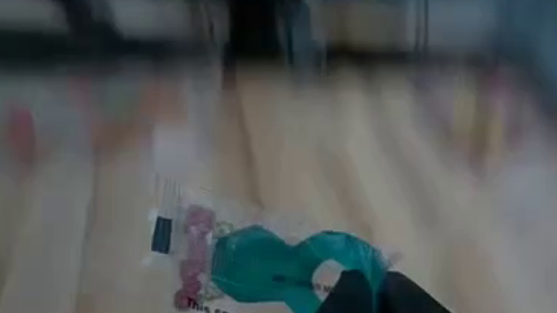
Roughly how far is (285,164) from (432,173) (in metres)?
0.15

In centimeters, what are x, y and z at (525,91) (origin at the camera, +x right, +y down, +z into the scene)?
(32.6, -8.6, 63.4)

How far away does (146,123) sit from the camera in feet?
1.60

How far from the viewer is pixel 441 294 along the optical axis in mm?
361

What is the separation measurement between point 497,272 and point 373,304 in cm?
34.8

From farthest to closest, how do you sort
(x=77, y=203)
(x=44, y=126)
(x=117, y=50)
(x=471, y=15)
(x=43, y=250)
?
(x=471, y=15) > (x=117, y=50) > (x=44, y=126) > (x=77, y=203) > (x=43, y=250)

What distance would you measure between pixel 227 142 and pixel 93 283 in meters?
0.19

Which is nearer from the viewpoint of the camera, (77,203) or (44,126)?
(77,203)

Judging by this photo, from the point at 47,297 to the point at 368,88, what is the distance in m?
0.41

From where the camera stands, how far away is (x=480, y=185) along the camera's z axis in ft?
1.54

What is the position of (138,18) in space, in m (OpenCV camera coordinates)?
(-0.161, -0.157, 0.597)

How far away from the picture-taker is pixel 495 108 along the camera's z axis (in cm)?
59.0

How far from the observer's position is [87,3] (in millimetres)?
514

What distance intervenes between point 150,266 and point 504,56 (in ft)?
1.83

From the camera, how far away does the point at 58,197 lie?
39.9 cm

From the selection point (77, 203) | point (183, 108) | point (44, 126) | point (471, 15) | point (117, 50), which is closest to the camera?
point (77, 203)

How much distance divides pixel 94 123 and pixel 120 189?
99 mm

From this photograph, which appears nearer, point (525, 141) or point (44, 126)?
point (44, 126)

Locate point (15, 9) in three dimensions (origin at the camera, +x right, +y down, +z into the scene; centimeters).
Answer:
(-29.6, -16.4, 59.1)

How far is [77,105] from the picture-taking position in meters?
0.50

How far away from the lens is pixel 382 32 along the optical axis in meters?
0.69

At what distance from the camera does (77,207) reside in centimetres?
39.3
